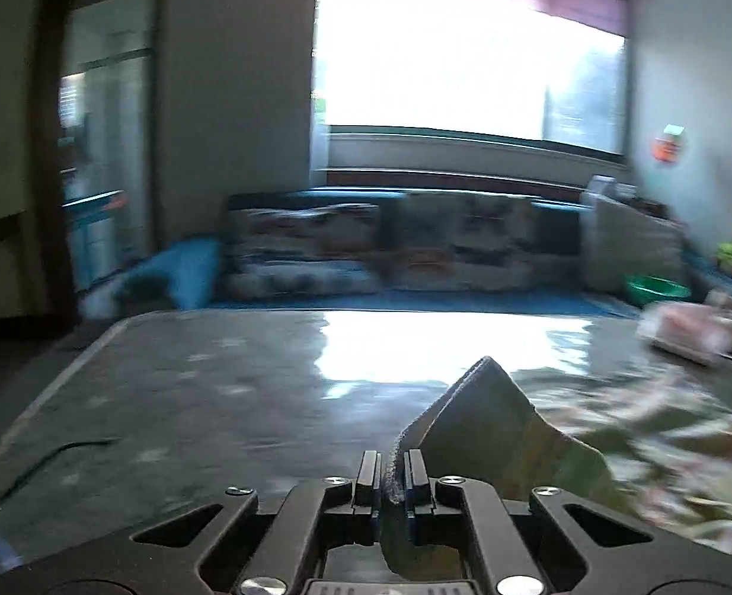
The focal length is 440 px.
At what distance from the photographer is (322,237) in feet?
5.91

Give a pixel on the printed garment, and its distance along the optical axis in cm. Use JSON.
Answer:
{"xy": [657, 442], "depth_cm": 33.1}

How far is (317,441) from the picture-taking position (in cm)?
35.0

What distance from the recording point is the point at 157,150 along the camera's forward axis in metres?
1.87

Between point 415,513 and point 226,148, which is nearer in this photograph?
point 415,513

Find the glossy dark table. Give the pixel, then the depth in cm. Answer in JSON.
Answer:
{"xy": [212, 383], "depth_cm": 43.4}

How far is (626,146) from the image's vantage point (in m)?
2.58

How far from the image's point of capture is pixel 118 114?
3.23 meters

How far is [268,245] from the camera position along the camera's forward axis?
1.77 metres

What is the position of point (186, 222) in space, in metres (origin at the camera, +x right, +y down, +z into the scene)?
(-0.851, -0.372, 1.965)

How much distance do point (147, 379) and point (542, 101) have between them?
9.425 feet

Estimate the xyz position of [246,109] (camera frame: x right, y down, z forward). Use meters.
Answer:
(-0.546, -0.870, 1.847)

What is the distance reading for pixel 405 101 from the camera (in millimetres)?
2559

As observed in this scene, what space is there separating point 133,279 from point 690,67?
2.94 m

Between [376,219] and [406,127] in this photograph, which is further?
[406,127]

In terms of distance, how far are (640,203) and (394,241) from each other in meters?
1.32

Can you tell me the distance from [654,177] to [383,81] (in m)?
1.80

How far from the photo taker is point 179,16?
1663mm

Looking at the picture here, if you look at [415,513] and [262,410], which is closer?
[415,513]
